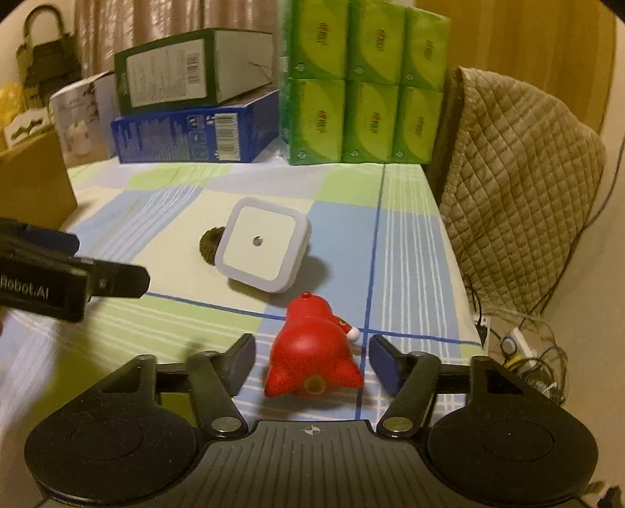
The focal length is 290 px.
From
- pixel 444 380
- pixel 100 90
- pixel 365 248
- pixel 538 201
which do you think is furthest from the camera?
pixel 538 201

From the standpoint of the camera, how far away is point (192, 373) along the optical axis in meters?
0.081

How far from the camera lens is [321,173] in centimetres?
39.2

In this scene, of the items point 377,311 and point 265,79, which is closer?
point 377,311

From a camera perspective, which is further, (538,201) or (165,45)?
(538,201)

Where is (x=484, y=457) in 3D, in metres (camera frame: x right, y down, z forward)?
(0.034, 0.037, 0.041)

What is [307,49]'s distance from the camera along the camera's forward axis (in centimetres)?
30.3

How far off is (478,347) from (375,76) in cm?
36.6

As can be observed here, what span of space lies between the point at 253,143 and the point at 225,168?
0.061 meters

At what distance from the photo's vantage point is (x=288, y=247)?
0.208 meters

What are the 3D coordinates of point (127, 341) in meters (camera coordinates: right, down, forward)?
(-0.139, 0.054, 0.184)

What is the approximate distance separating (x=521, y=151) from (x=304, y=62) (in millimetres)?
422

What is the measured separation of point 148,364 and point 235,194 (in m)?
0.293

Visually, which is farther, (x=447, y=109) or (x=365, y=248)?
(x=447, y=109)

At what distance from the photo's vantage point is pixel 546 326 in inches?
22.87

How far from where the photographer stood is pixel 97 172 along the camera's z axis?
16.56 inches

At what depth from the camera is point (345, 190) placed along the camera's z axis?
0.359 metres

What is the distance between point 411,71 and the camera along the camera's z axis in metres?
0.340

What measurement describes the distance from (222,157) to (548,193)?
641 millimetres

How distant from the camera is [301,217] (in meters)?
0.211

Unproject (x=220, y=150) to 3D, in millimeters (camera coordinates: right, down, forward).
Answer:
(-140, -183, 404)

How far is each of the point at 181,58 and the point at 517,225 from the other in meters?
0.695

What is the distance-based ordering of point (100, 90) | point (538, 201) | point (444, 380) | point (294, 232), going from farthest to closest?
point (538, 201), point (100, 90), point (294, 232), point (444, 380)
